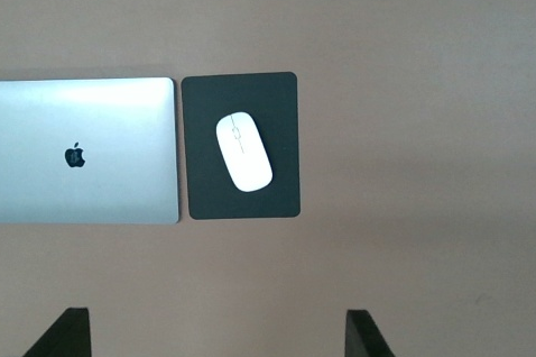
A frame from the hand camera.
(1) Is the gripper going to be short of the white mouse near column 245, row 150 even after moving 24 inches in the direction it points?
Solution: No
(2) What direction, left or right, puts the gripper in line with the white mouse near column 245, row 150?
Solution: Right
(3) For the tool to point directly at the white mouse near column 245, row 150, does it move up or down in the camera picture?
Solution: Up
